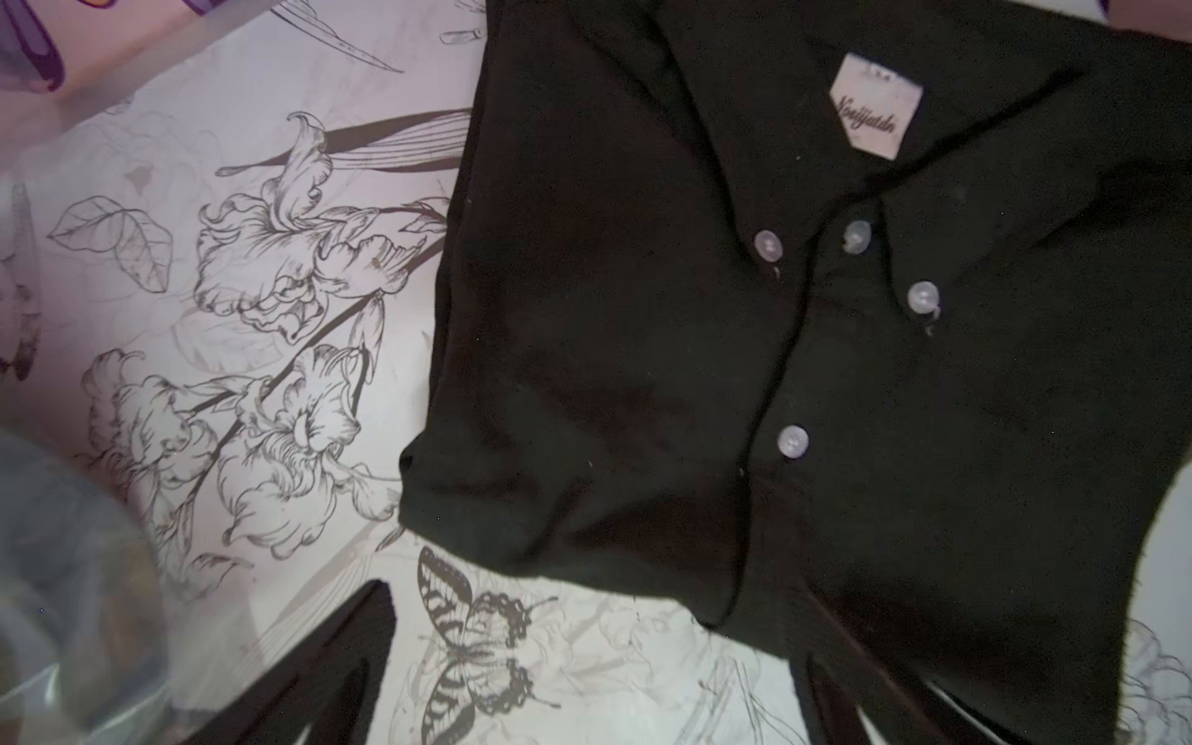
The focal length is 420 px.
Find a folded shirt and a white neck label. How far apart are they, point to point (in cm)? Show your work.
Folded shirt: pixel (710, 323), depth ≈ 16.3 cm
White neck label: pixel (874, 106), depth ≈ 16.3 cm
Difference in the image plane ≈ 10.1 cm
Depth difference = 16.3 - 16.3 = 0.0 cm
Straight-line distance = √(difference in the image plane² + depth difference²) = √(10.1² + 0.0²) = 10.1 cm
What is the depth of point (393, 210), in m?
0.199
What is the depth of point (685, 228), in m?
0.163
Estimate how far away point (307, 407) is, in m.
0.201
